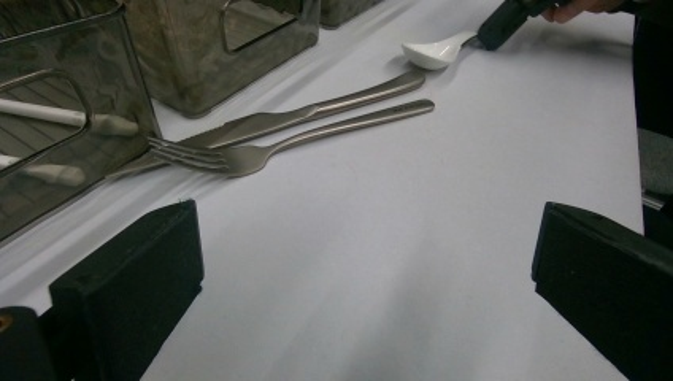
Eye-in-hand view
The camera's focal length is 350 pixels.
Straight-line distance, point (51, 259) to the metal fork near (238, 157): 0.099m.
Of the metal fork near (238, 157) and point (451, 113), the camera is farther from point (451, 113).
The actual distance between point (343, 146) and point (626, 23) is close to 0.431m.
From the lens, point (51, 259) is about 0.153m away.
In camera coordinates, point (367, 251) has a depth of 0.171m.
